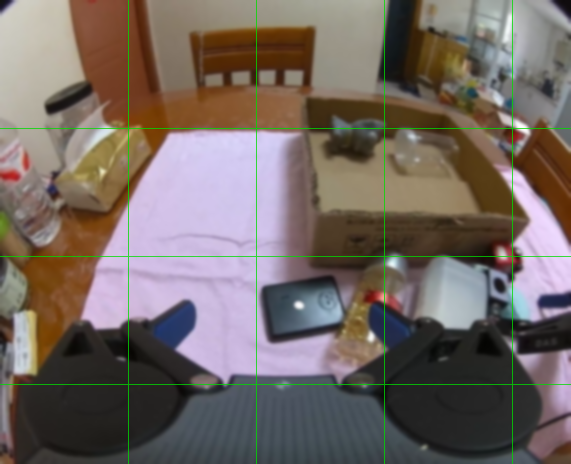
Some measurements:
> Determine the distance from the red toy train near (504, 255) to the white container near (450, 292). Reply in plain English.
As the crow flies, the red toy train near (504, 255) to the white container near (450, 292) is 10.6 centimetres.
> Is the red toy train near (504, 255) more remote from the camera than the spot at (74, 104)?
No.
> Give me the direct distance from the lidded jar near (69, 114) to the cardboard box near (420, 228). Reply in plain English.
A straight line from the lidded jar near (69, 114) to the cardboard box near (420, 228) would be 48.2 centimetres long.
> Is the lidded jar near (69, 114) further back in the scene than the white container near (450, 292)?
Yes.
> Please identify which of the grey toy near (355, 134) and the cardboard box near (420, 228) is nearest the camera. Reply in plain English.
In the comparison between the grey toy near (355, 134) and the cardboard box near (420, 228), the closer to the camera is the cardboard box.
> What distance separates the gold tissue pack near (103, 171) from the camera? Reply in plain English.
Seen from the camera, the gold tissue pack near (103, 171) lies at a depth of 27.2 centimetres.
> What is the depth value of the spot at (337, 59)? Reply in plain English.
The spot at (337, 59) appears at a camera distance of 162.4 centimetres.
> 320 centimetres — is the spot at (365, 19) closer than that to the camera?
Yes.
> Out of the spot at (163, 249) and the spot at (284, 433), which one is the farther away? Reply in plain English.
Measured from the camera, the farther of the spot at (163, 249) and the spot at (284, 433) is the spot at (163, 249).
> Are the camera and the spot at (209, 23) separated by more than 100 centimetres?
Yes.
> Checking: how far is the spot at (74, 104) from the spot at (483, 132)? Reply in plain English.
Measured point to point, the spot at (74, 104) and the spot at (483, 132) are 86.4 centimetres apart.
